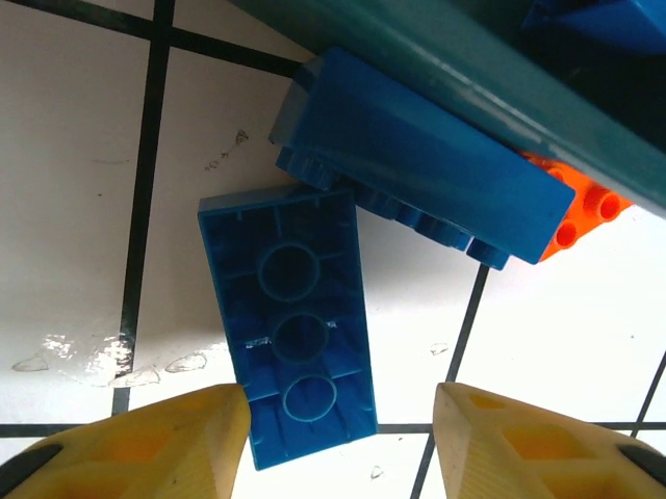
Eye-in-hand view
Whether the dark blue lego seen at [281, 244] is to the gripper's right.
No
Up or down, and how much, to bring the fingers in line with the dark blue lego seen at [281, 244] in the wrist camera picture?
Go 3.5 cm up.
What distance separates the dark blue lego seen at [281, 244] from the camera?
Looks like 8.8 cm.
